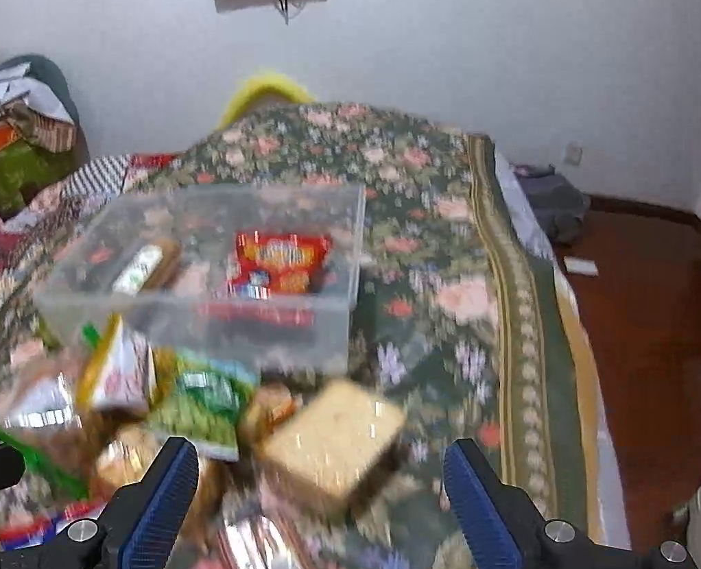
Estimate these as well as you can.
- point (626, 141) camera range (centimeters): 156
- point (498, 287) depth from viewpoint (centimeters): 35
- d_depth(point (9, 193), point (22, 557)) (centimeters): 120
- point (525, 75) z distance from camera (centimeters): 145
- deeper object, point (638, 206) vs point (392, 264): point (638, 206)
